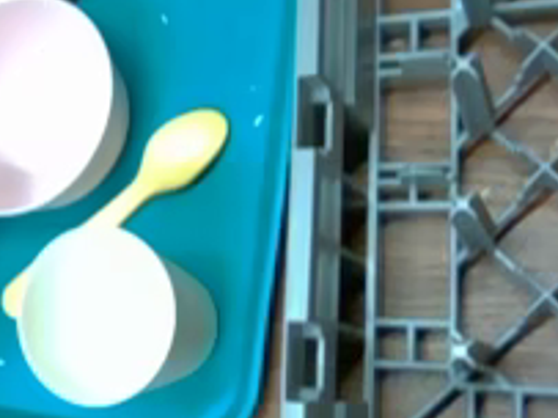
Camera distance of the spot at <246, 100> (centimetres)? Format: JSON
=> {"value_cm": 46.9}
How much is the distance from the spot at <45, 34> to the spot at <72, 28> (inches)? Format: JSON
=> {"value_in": 0.9}
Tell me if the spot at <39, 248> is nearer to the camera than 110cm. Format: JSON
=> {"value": true}
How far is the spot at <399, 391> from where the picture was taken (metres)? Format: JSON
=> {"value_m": 0.415}
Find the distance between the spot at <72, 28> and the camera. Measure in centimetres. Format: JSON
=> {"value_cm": 46.4}
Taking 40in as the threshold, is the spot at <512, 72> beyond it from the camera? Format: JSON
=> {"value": false}
